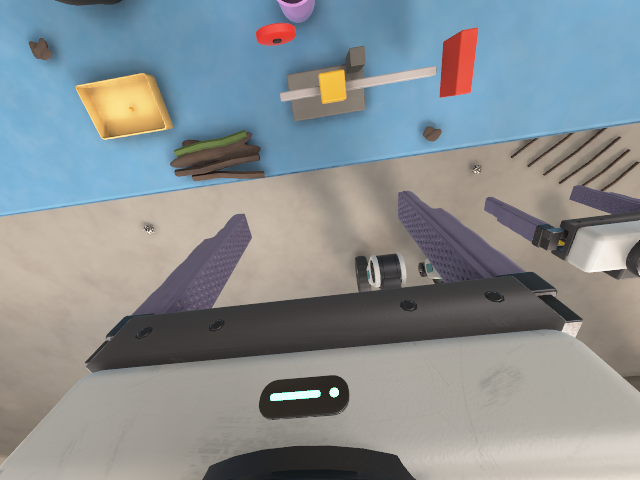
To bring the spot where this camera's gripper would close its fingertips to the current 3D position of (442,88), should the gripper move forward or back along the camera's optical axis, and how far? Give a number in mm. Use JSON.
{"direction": "forward", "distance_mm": 307}

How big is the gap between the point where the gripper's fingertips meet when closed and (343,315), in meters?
0.14

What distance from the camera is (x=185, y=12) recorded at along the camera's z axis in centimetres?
53.5

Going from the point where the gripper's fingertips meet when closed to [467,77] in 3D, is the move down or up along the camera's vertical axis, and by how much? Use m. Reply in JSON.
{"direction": "up", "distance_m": 0.285}

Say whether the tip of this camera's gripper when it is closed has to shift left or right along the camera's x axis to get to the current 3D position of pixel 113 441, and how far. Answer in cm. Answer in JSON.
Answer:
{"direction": "left", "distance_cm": 4.3}

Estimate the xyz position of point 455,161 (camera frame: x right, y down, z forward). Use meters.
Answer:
(0.604, -0.350, 1.076)

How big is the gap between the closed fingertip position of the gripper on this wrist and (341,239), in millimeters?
1061

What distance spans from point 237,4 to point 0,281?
205.4 cm

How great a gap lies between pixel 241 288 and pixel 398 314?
4.783 ft

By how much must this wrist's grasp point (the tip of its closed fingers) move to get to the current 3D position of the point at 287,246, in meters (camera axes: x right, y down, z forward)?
(-0.174, 0.055, 1.078)

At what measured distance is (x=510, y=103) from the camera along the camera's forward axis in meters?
0.61

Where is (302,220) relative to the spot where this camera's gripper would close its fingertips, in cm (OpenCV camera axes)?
(-8.9, -7.7, 100.8)

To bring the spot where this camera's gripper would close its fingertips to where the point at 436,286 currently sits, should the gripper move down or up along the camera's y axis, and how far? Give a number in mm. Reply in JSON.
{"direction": "down", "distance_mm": 35}

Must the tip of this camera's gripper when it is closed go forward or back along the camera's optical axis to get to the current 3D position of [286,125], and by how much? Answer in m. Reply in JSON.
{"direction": "forward", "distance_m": 0.429}

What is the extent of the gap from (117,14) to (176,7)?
136 mm

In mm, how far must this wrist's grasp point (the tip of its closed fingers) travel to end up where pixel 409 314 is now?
148

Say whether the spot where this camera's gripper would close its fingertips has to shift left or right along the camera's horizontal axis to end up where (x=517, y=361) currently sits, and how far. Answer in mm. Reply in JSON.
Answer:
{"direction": "right", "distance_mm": 40}

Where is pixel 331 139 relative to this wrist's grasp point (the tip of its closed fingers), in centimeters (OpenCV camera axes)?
(3.0, -25.0, 44.4)

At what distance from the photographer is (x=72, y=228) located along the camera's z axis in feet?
4.10

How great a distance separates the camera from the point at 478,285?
0.07 meters
